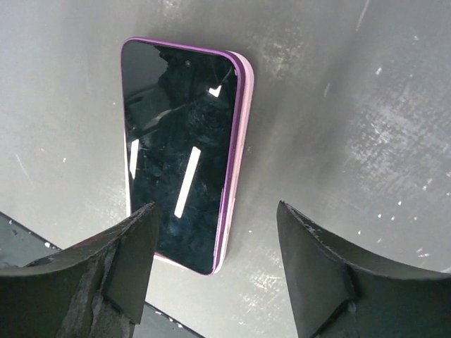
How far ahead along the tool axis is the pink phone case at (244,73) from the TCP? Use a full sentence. Ignoring sideways offset, the pink phone case at (244,73) is ahead of the fingertips along the tool axis by 0.039 m.
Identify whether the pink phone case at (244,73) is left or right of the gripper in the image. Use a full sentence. Relative to the end effector, the pink phone case at (244,73) falls on the right.
